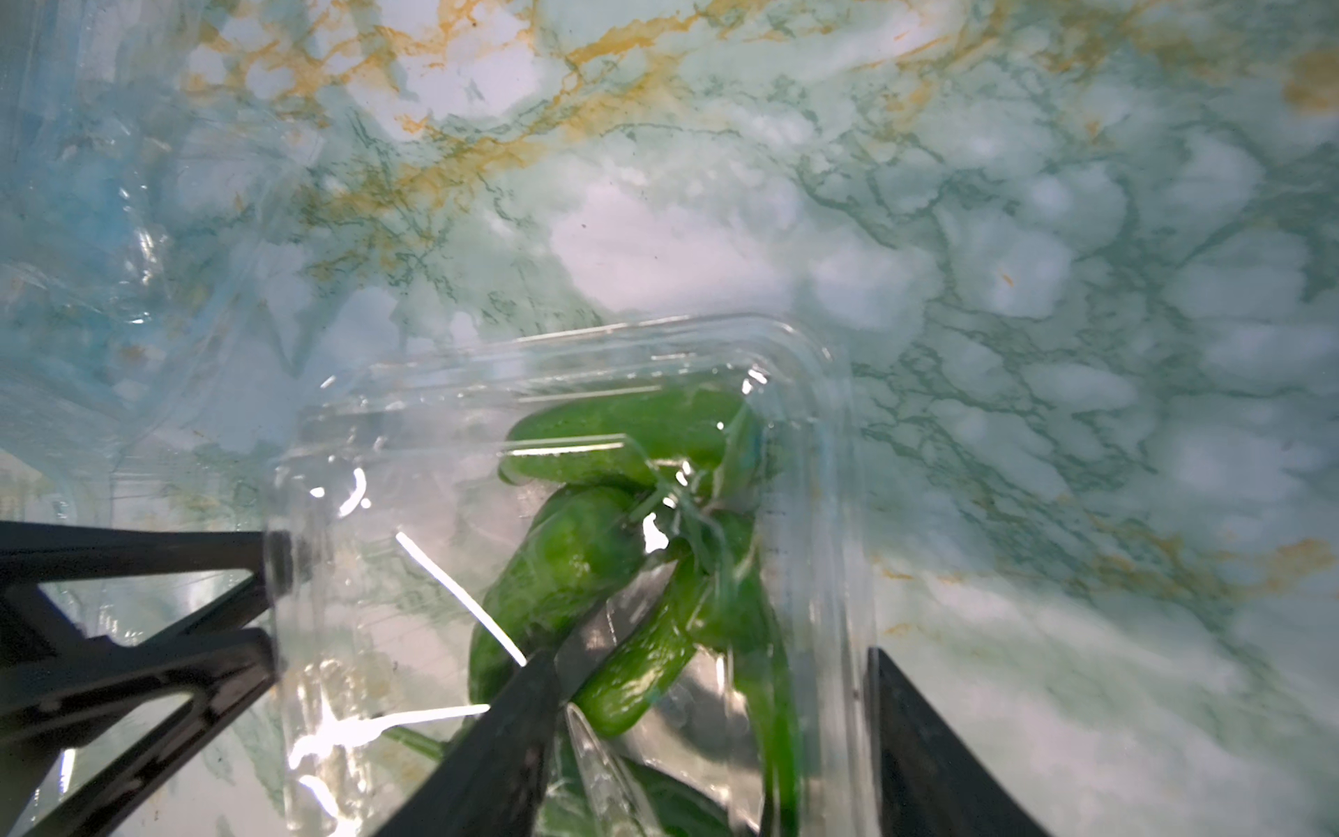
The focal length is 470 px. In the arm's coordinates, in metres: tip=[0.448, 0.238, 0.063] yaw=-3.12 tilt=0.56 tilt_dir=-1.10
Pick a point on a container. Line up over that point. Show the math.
Container: pixel (356, 635)
Where the gripper would land: (716, 636)
Error right in the image ~ -0.151 m
Error up in the image ~ -0.030 m
Image right, in the arm's axes = (cos(yaw), sin(yaw)) = (cos(-3.12), sin(-3.12)) = (-1.000, -0.022)
Image up, in the arm's axes = (-sin(yaw), cos(yaw)) = (0.022, -1.000)
Move = error right * image right + error up * image up = -0.151 * (-1.000, -0.022) + (-0.030) * (0.022, -1.000) = (0.150, 0.033) m
Goal = tip + move = (0.448, 0.238) + (0.150, 0.033) = (0.598, 0.271) m
Distance to move = sqrt(0.150**2 + 0.033**2) = 0.154 m
Lined up already (within 0.02 m)? 0.154 >= 0.02, so no
